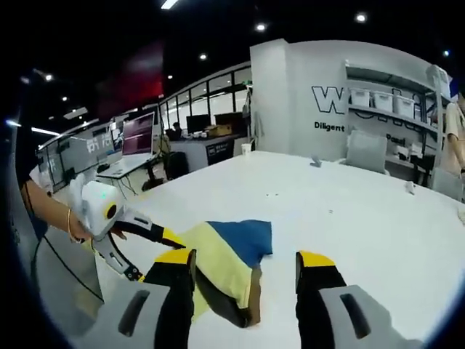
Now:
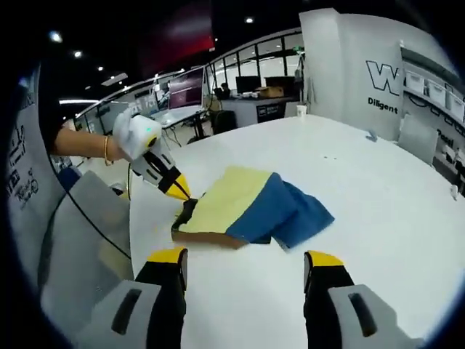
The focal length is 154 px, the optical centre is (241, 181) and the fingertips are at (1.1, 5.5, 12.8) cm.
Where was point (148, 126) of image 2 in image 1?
[103, 192]
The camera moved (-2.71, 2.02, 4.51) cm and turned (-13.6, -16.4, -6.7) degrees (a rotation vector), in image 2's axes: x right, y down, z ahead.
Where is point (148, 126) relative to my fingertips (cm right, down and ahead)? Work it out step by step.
In image 1: (103, 192)
Lens distortion: too large to triangulate
Depth: about 20.0 cm
Right of the camera: about -14.7 cm
Down from the camera: about -8.8 cm
Offset = (right, down, depth) - fingertips = (-14.7, -8.8, 20.0) - (1.1, 5.5, 12.8) = (-15.8, -14.3, 7.2) cm
Between the fingers? no
